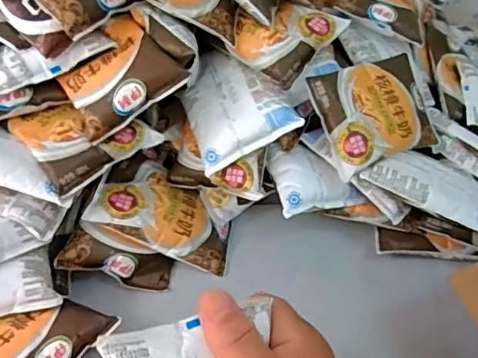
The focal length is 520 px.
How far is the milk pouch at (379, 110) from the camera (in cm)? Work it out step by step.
Endpoints: (313, 76), (349, 180)
Physical size ≈ 10.4 cm
Size in the image = √((349 − 313)² + (180 − 76)²) = 110 px
Distance = focal length × physical size / size in the image = 520 × 10.4 / 110 = 49.2 cm
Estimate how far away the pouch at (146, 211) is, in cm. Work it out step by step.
Endpoints: (83, 211), (228, 251)
Physical size ≈ 13.5 cm
Size in the image = √((228 − 83)² + (251 − 211)²) = 150 px
Distance = focal length × physical size / size in the image = 520 × 13.5 / 150 = 46.8 cm
